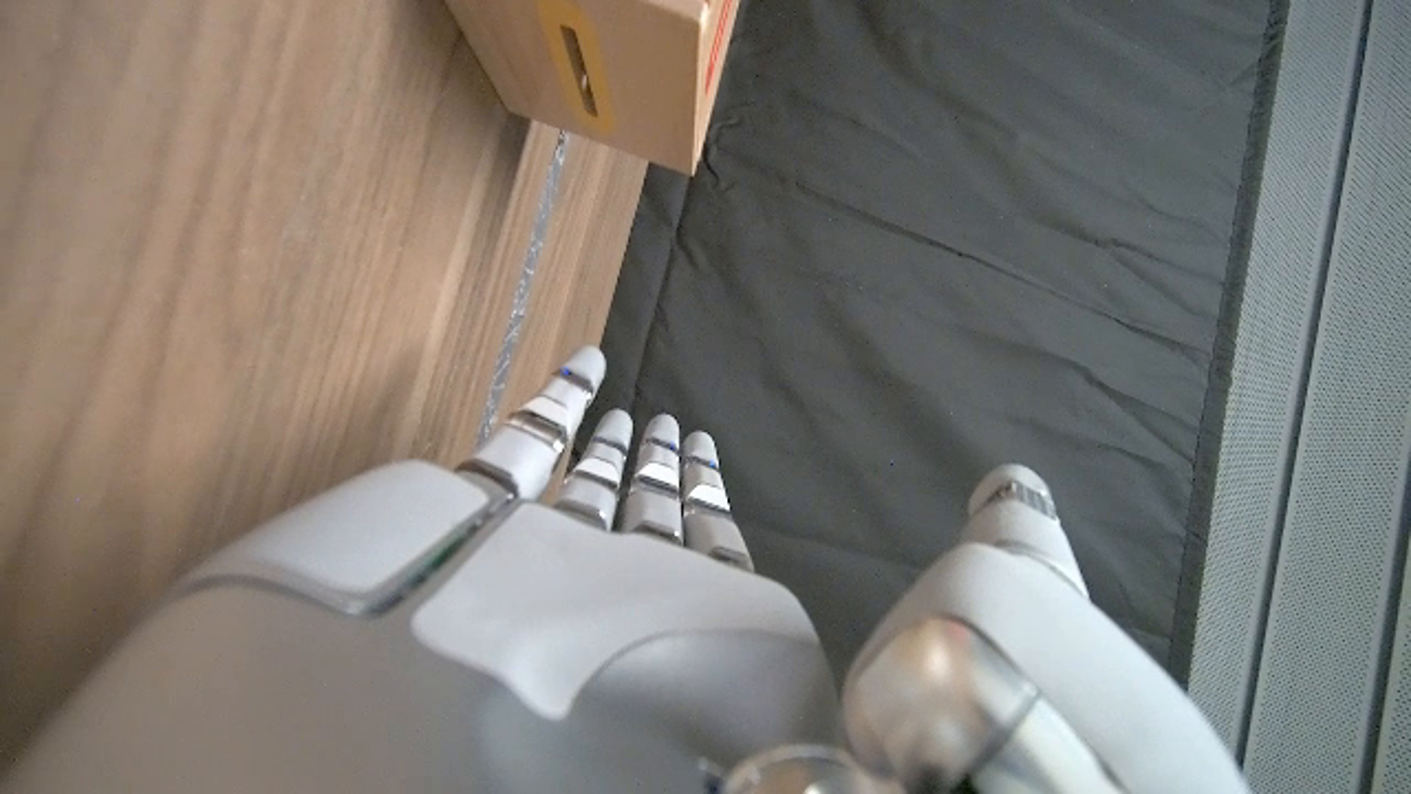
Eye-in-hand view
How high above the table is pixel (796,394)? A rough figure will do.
236 mm
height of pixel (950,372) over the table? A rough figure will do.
425 mm
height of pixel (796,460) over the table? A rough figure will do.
255 mm
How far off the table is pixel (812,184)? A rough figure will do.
194 mm
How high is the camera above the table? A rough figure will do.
112 mm
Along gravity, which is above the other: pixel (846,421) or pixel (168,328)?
pixel (846,421)
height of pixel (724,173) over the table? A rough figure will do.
85 mm
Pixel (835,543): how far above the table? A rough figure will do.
325 mm
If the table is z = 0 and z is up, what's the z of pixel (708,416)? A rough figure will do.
139 mm
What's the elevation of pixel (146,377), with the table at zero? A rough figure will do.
0 mm
